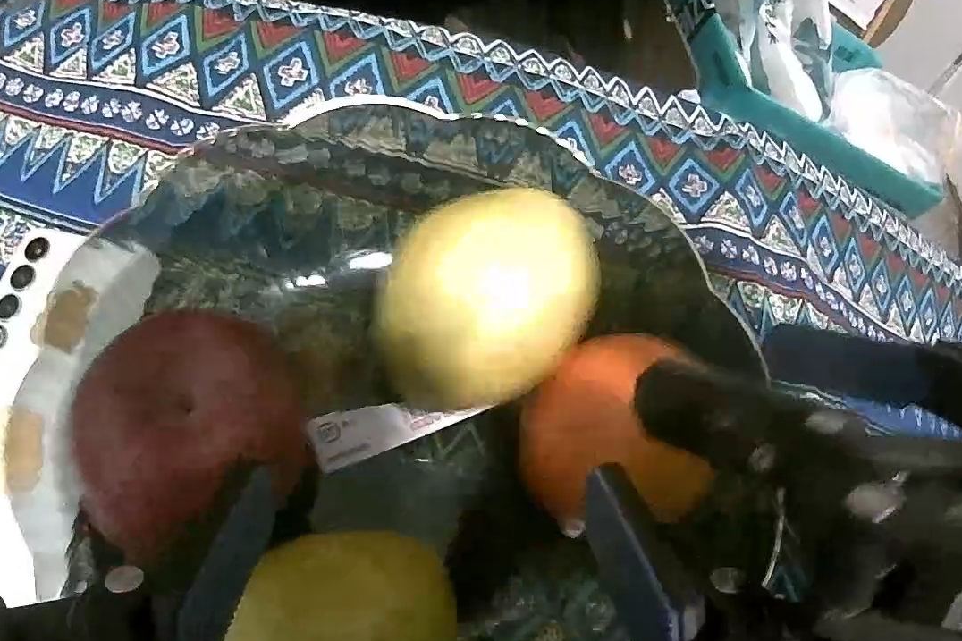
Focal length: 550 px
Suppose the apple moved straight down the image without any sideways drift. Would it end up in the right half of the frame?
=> No
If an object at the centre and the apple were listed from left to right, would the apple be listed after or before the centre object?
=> Before
